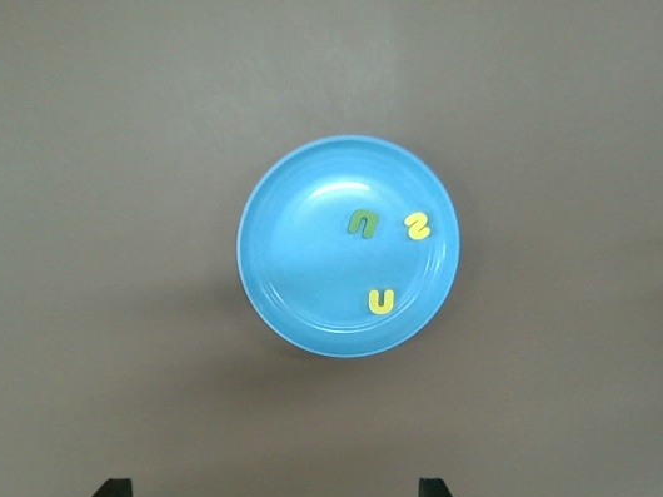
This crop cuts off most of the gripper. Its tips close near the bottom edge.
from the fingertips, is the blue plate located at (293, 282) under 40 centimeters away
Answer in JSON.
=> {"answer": true}
